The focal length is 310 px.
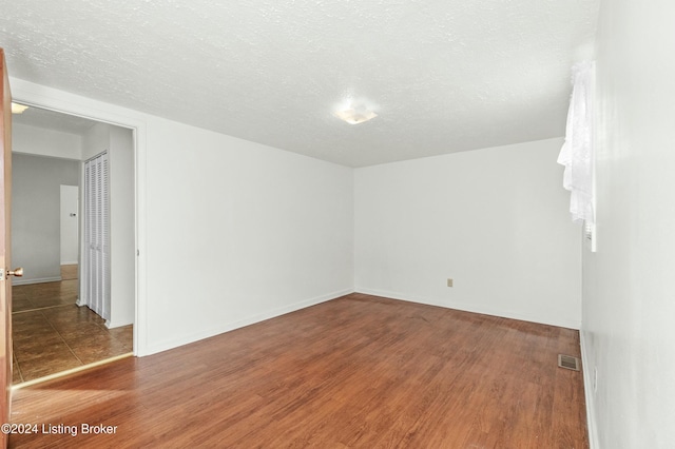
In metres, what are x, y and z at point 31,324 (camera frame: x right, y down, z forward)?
(-3.68, 1.20, 3.75)

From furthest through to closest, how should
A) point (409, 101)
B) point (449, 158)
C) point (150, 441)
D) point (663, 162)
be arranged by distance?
point (449, 158)
point (409, 101)
point (150, 441)
point (663, 162)

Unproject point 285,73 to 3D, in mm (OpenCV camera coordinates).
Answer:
(-361, -1047, 2162)

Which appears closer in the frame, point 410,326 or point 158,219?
point 158,219

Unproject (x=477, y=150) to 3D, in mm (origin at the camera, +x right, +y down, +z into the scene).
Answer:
(1959, -1042, 4379)

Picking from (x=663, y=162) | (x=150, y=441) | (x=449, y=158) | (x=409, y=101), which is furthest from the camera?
(x=449, y=158)

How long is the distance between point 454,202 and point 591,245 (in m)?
2.60

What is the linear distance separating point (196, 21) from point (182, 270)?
2.42 m

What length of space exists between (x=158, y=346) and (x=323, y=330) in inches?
66.8

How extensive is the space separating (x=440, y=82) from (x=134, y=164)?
2.81 meters

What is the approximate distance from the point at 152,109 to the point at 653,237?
341cm

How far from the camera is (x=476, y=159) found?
14.4ft

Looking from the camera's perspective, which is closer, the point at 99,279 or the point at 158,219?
the point at 158,219

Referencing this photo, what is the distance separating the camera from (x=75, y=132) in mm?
4340

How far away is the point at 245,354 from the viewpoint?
2992 millimetres

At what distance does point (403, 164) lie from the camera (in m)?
5.10

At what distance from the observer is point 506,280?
4.15 meters

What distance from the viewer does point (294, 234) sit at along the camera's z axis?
4574mm

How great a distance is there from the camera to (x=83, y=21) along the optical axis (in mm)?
1624

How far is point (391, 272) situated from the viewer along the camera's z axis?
17.2 feet

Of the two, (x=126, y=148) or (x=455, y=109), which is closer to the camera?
(x=455, y=109)

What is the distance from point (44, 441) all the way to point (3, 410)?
37cm

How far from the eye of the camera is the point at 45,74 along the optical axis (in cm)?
220
